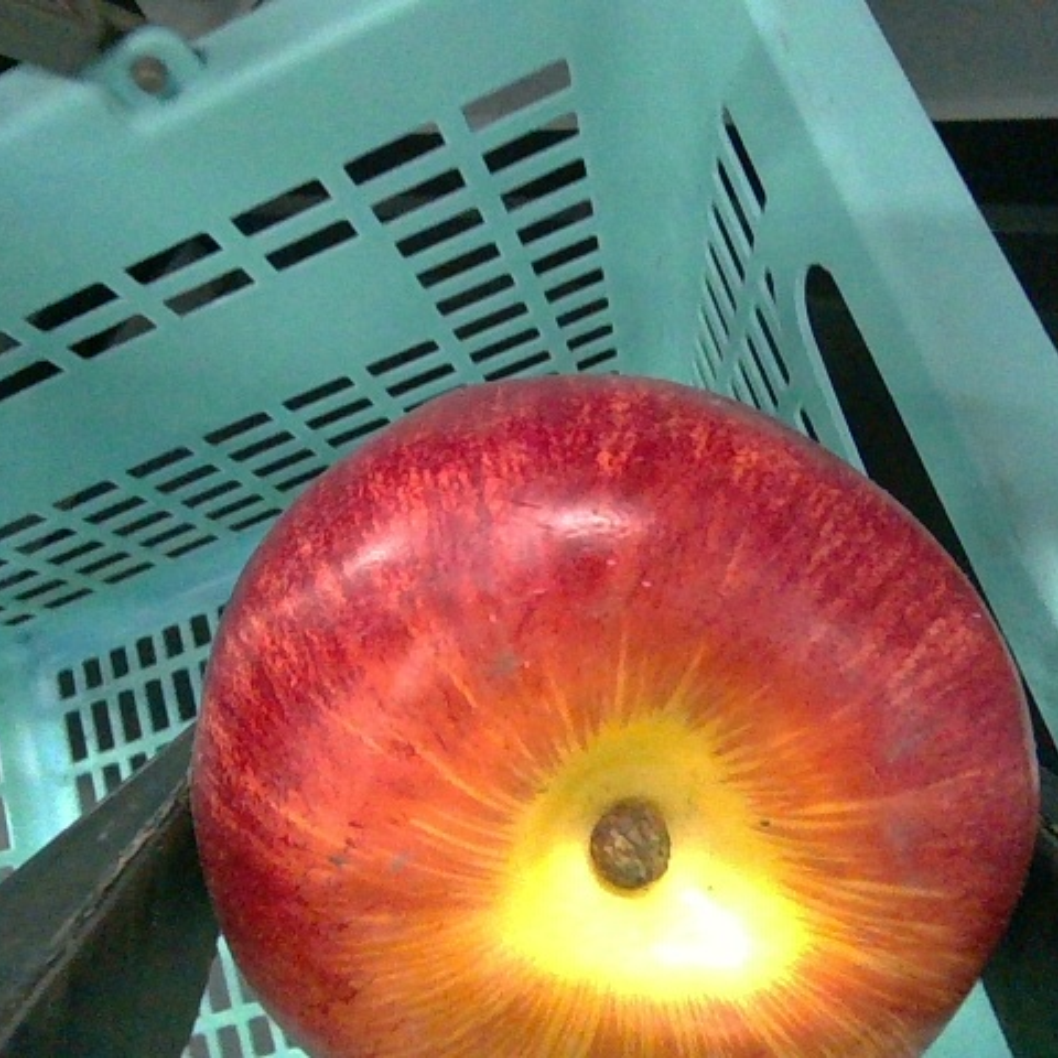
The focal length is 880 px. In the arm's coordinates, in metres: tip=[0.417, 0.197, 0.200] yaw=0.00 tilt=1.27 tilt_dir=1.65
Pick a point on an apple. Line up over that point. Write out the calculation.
Apple: at (613, 739)
Spot straight below the gripper: (582, 736)
Offset right in the picture ≈ 0.006 m
Offset up in the picture ≈ -0.017 m
Picture right, in the arm's axes = (cos(yaw), sin(yaw)) = (cos(0.00), sin(0.00)) = (1.000, 0.000)
Picture up, in the arm's axes = (-sin(yaw), cos(yaw)) = (0.000, 1.000)
Move = offset right × picture right + offset up × picture up = 0.006 × (1.000, 0.000) + (-0.017) × (0.000, 1.000) = (0.006, -0.017) m
New position = tip + move = (0.417, 0.197) + (0.006, -0.017) = (0.423, 0.180) m
Distance to move = √(0.006² + (-0.017)²) = 0.018 m
Lined up already (within 0.02 m)? 0.018 < 0.02, so yes
